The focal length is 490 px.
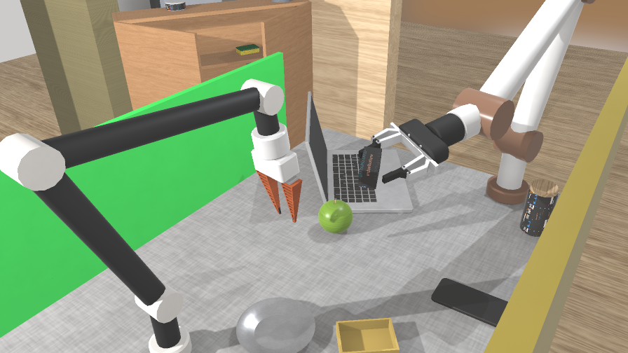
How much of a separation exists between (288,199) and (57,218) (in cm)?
57.8

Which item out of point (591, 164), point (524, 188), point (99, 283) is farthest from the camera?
point (524, 188)

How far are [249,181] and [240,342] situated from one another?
0.59 metres

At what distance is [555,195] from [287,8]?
5.584 ft

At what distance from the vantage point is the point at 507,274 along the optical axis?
106.4 cm

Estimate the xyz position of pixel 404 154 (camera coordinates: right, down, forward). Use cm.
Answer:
(28.1, -6.9, 153.6)

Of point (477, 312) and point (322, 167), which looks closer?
point (477, 312)

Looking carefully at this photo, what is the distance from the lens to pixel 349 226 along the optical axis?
117.9cm

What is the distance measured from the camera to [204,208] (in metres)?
1.30

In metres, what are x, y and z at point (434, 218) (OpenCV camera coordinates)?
(0.304, 0.106, 1.245)

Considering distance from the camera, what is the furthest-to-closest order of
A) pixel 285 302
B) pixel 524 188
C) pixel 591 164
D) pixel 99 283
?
pixel 524 188 → pixel 99 283 → pixel 285 302 → pixel 591 164

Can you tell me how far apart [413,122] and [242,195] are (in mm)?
590

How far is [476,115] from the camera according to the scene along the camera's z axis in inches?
36.59

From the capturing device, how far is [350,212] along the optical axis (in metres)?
1.17

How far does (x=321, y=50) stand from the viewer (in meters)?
2.61

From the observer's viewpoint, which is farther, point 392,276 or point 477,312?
point 392,276

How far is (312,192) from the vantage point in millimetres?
1358

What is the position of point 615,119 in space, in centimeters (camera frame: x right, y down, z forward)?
(29.3, -5.6, 47.9)

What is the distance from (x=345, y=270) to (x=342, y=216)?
13.3cm

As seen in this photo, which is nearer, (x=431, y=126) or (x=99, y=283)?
(x=431, y=126)

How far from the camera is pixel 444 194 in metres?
1.34

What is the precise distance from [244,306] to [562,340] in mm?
1315

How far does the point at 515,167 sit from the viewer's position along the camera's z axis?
125.4 cm
